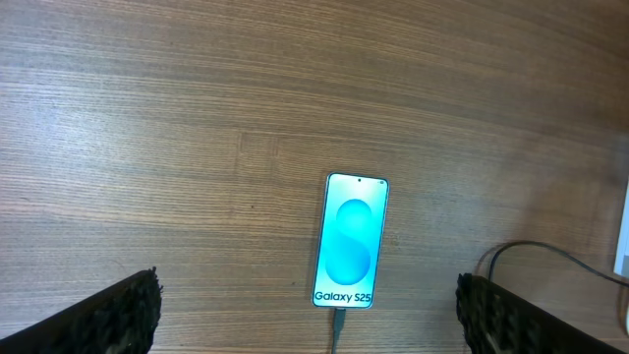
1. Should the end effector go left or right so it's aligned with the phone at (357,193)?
From what I can see, right.
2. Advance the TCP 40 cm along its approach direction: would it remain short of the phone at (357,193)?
nope
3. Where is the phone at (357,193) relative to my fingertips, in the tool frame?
Go 4.5 cm to the right, 9.4 cm down and 23.1 cm forward.
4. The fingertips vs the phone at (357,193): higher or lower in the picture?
In the picture, the fingertips appear lower than the phone at (357,193).
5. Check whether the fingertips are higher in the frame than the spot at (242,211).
Nope.
